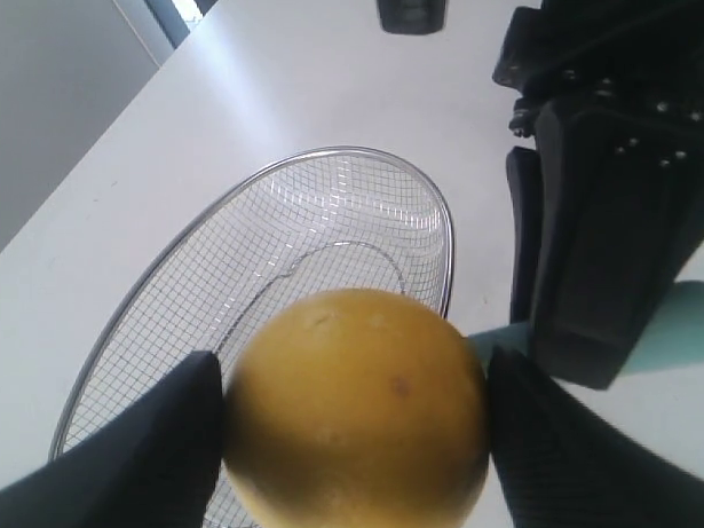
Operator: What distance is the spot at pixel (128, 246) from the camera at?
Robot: The depth is 19.7 inches.
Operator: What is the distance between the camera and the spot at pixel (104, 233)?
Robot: I'd say 20.5 inches.
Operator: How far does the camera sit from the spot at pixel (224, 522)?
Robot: Looks like 13.5 inches.
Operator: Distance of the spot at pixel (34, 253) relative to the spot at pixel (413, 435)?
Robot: ~21.1 inches
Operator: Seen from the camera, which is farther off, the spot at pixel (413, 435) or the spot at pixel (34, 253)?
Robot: The spot at pixel (34, 253), by depth.
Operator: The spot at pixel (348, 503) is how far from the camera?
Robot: Roughly 4.0 inches.
